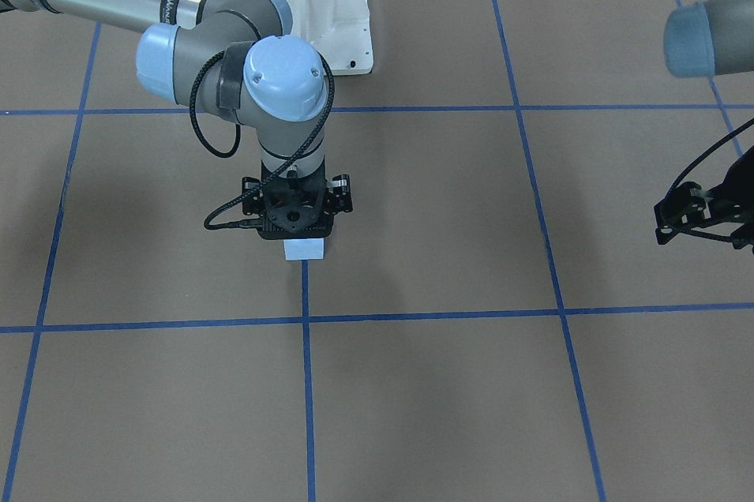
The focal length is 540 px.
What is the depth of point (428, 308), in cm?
85.1
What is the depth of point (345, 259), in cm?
87.9
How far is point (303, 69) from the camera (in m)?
0.513
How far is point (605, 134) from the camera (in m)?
1.008
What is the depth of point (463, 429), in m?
0.778
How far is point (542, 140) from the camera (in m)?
1.002
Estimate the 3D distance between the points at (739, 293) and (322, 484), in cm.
72.9
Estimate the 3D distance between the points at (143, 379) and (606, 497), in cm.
66.9
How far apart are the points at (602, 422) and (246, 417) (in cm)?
51.2
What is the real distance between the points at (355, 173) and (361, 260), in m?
0.167
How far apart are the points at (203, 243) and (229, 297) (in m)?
0.104
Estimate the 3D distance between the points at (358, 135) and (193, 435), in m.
0.566
